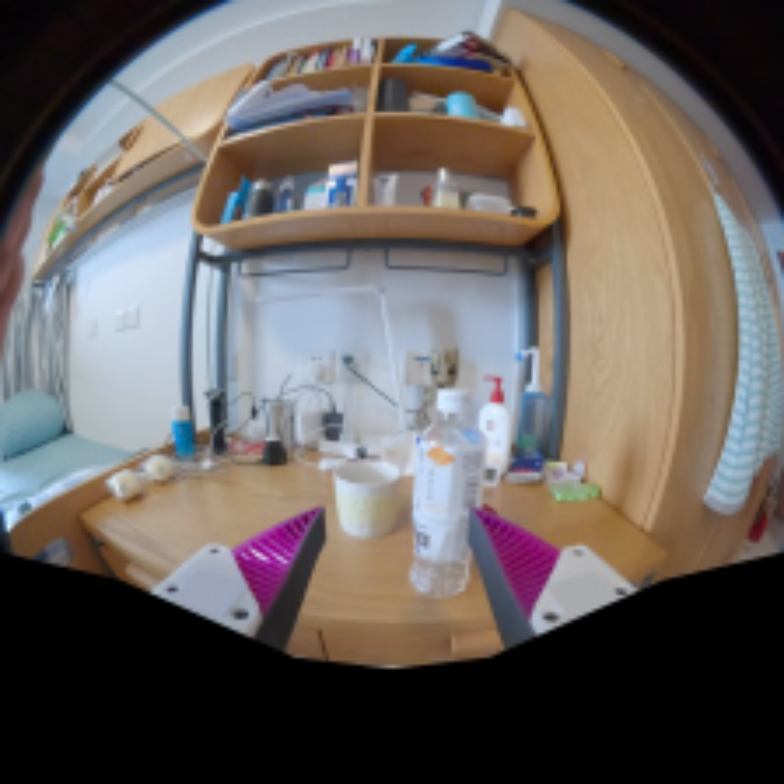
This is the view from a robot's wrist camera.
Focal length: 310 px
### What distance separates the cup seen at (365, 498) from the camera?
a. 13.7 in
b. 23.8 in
a

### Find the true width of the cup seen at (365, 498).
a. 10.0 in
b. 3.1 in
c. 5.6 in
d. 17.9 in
b

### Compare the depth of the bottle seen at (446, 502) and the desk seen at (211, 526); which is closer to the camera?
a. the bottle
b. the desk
a

